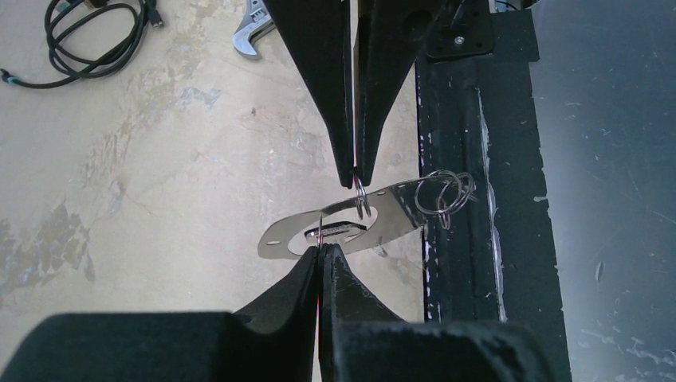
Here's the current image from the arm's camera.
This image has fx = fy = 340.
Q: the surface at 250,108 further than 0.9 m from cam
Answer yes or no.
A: No.
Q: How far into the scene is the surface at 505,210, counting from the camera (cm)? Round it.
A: 31 cm.
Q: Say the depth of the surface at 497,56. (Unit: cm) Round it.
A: 36 cm.
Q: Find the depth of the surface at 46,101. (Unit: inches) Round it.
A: 19 in.
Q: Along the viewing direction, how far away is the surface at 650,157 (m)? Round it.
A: 0.30 m.
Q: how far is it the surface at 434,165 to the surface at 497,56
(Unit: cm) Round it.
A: 14 cm.
